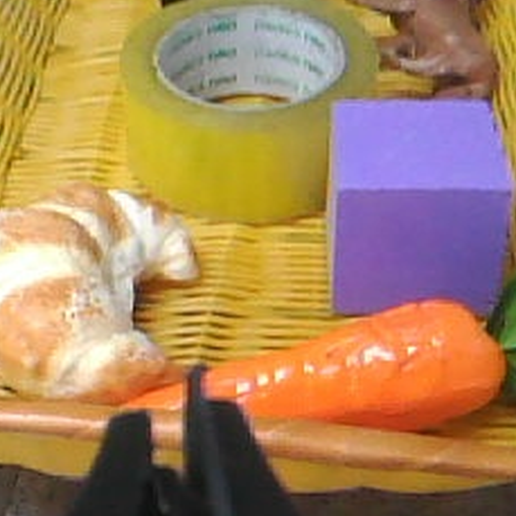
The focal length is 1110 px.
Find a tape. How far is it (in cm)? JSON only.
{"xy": [233, 75], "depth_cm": 51.9}
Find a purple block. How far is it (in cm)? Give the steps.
Pixel: (422, 183)
Edge pixels: (327, 207), (510, 207)
Apparent span = 510 - 327 = 183 px
Real span ~ 6.1 cm
Distance = focal length * real span / apparent span = 1110 * 6.1 / 183 = 37.0 cm
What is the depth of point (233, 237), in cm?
45.6
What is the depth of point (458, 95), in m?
0.51
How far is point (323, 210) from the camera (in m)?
0.47
